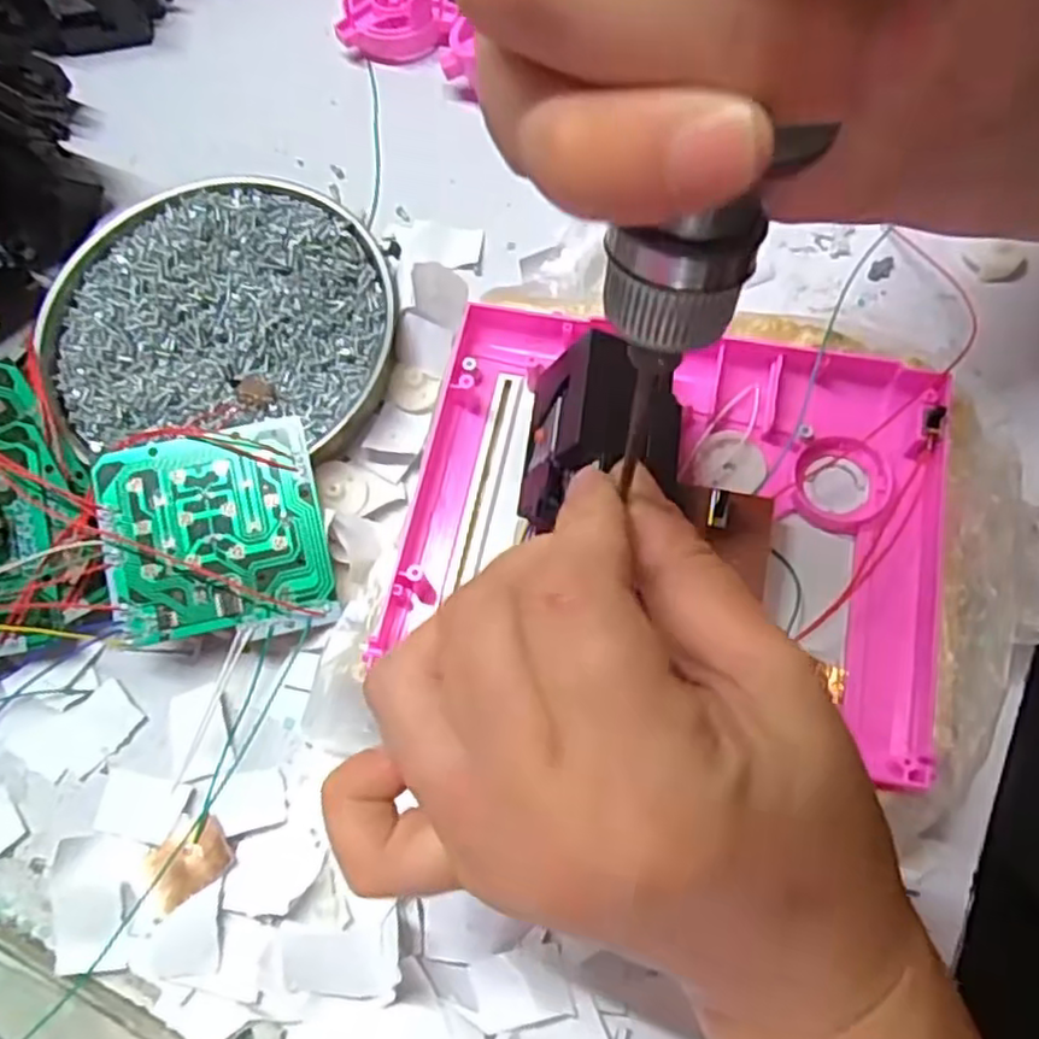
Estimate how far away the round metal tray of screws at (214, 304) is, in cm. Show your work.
Endpoints: (36, 320), (398, 320)
Real size ~ 14.3 cm
Apparent size = 398 - 36 = 362 px
Focal length ~ 820 px
Depth = focal length * real size / apparent size = 820 * 14.3 / 362 = 32.4 cm
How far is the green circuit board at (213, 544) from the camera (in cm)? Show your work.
Endpoints: (102, 550), (323, 513)
Real size ~ 7.7 cm
Apparent size = sqrt((323 - 102)**2 + (550 - 513)**2) = 224 px
Depth = focal length * real size / apparent size = 820 * 7.7 / 224 = 28.2 cm
